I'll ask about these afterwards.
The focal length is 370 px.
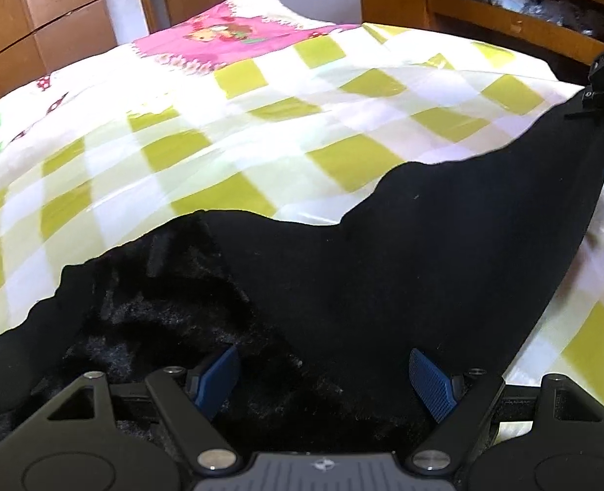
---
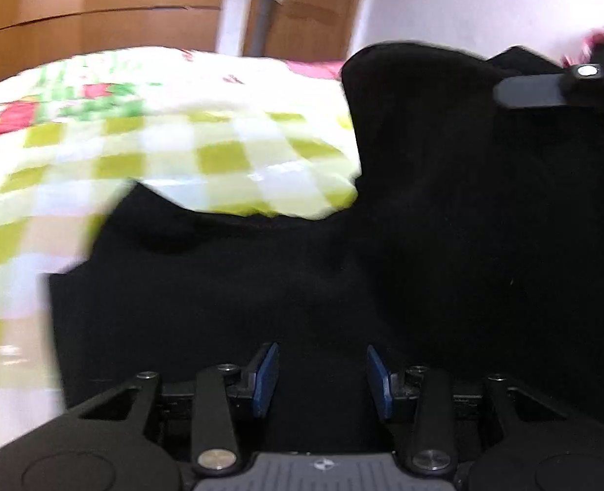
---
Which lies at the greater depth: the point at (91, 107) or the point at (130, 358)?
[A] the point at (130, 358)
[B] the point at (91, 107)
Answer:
[B]
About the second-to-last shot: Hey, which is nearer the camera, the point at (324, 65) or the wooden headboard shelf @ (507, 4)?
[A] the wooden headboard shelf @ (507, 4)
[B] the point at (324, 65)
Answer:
[B]
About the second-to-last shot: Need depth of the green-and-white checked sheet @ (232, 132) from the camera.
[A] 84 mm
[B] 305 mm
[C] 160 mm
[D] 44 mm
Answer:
[B]
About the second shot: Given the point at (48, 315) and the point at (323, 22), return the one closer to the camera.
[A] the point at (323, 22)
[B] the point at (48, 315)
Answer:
[B]
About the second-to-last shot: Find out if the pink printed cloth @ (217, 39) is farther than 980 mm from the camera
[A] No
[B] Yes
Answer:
[A]
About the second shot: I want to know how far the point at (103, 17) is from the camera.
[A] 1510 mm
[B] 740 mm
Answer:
[A]
